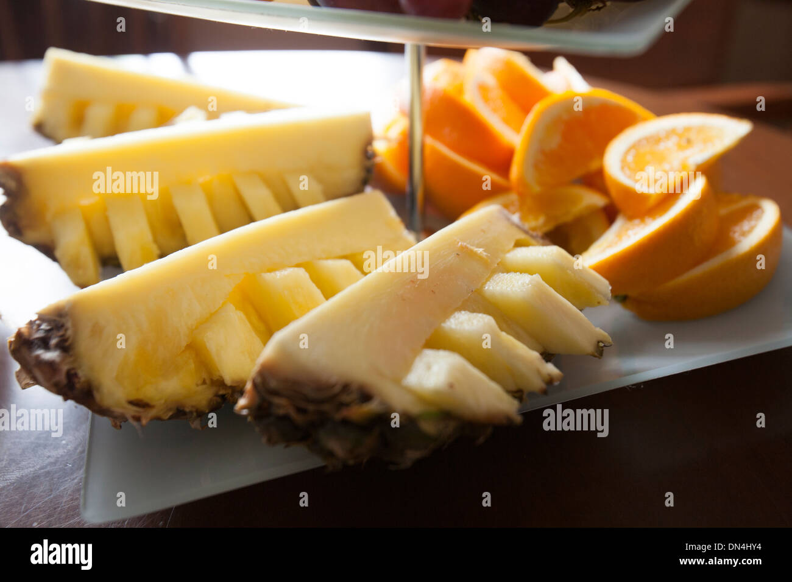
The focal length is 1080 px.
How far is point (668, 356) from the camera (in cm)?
40.7
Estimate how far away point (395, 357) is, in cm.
33.3
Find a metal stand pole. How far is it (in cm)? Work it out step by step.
Position in the image: (415, 137)
Edges: (415, 44), (417, 236)
Span in the image = sqrt((417 - 415)**2 + (236 - 44)**2) = 192 px
Actual span ~ 8.6 cm
Distance = focal length * actual span / span in the image = 1080 * 8.6 / 192 = 48.4 cm
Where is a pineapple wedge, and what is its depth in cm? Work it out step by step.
Position in the image: (193, 315)
Edges: (22, 385), (393, 213)
Span in the image = sqrt((393 - 22)**2 + (385 - 213)**2) = 409 px
Actual span ~ 13.9 cm
Distance = focal length * actual span / span in the image = 1080 * 13.9 / 409 = 36.7 cm
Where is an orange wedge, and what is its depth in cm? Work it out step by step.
Position in the image: (722, 265)
Edges: (644, 318), (779, 213)
Span in the image = sqrt((779 - 644)**2 + (318 - 213)**2) = 171 px
Actual span ~ 6.9 cm
Distance = focal length * actual span / span in the image = 1080 * 6.9 / 171 = 43.6 cm
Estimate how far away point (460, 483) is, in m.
0.373
